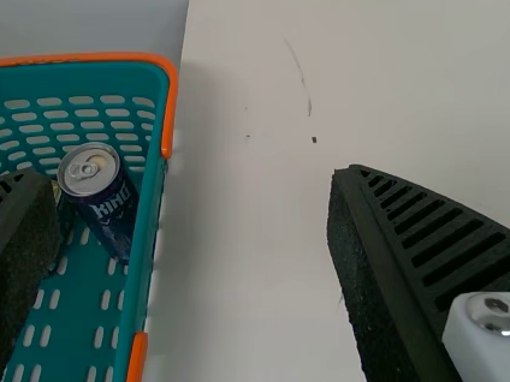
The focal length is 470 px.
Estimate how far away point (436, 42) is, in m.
0.461
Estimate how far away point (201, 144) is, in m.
0.420
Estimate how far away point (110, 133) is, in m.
0.510
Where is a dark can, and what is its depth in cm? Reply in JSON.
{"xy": [94, 180], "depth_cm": 39.5}
